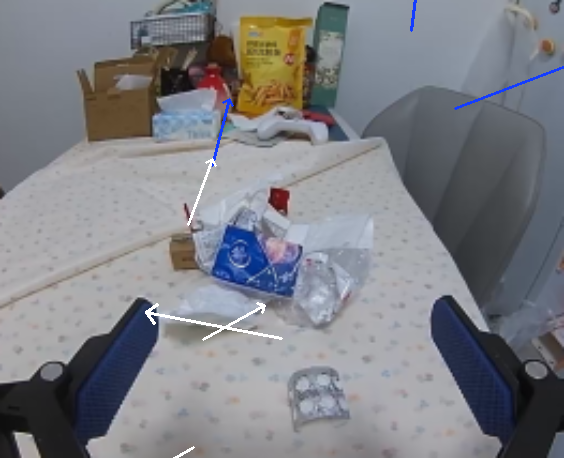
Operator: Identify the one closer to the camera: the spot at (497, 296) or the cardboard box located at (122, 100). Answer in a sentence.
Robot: Depth-wise, of the spot at (497, 296) and the cardboard box located at (122, 100), the nearer is the cardboard box located at (122, 100).
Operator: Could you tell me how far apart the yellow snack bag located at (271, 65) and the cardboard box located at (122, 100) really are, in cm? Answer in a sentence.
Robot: Going straight from the yellow snack bag located at (271, 65) to the cardboard box located at (122, 100) covers 42.5 cm.
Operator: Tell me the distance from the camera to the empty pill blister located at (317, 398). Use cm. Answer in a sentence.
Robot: The camera sees the empty pill blister located at (317, 398) at a depth of 20.8 cm.
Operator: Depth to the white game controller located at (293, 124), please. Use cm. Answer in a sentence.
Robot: The depth of the white game controller located at (293, 124) is 70.6 cm.
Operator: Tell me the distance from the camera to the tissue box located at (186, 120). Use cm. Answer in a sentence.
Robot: The depth at the tissue box located at (186, 120) is 65.7 cm.
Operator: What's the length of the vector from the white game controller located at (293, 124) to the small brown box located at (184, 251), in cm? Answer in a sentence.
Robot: The actual distance between the white game controller located at (293, 124) and the small brown box located at (184, 251) is close to 46.0 cm.
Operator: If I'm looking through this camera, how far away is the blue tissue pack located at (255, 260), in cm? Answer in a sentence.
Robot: Measured from the camera, the blue tissue pack located at (255, 260) is 29.8 cm away.
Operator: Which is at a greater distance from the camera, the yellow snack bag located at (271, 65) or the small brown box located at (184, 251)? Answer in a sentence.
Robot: Comparing the yellow snack bag located at (271, 65) with the small brown box located at (184, 251), the object at greater depth is the yellow snack bag.
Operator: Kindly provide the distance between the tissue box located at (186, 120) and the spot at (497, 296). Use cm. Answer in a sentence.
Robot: A string stretched from the tissue box located at (186, 120) to the spot at (497, 296) would measure 128.6 cm.
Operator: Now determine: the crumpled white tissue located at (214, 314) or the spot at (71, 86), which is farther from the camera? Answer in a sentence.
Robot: Seen from the camera, of the crumpled white tissue located at (214, 314) and the spot at (71, 86) the further one is the spot at (71, 86).
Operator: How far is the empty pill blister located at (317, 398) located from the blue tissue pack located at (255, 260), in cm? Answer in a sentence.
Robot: A string stretched from the empty pill blister located at (317, 398) to the blue tissue pack located at (255, 260) would measure 13.4 cm.
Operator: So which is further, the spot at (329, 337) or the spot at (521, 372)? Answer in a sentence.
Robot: In this photo, of the spot at (329, 337) and the spot at (521, 372), the more distant one is the spot at (329, 337).
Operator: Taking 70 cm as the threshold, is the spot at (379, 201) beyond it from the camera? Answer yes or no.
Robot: no
